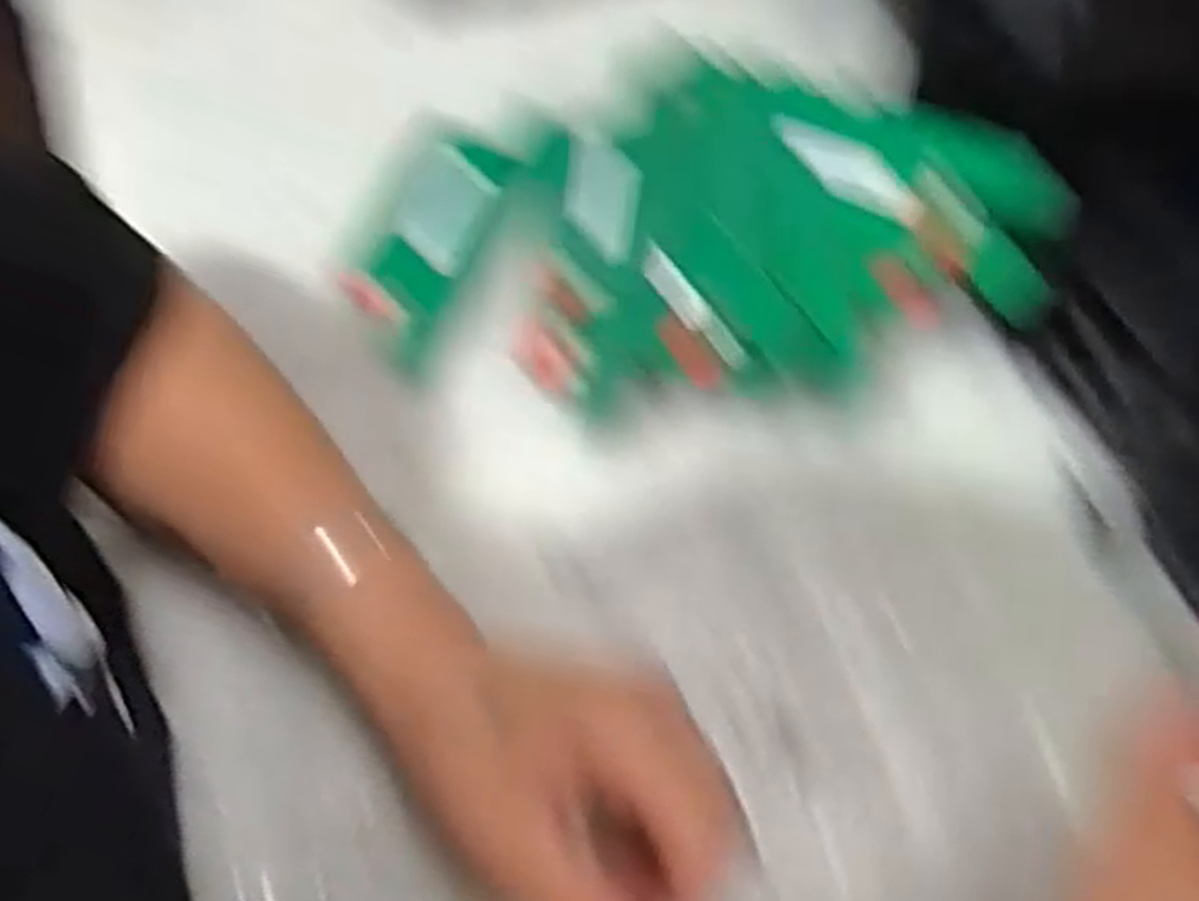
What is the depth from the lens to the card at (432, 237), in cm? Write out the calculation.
Edges: (505, 152), (391, 361)
Actual size across the line of sight ≈ 9.9 cm
Apparent size = √((505 - 391)² + (361 - 152)²) = 238 px
Focal length ≈ 1110 px
Distance = focal length × actual size / apparent size = 1110 × 9.9 / 238 = 46.2 cm
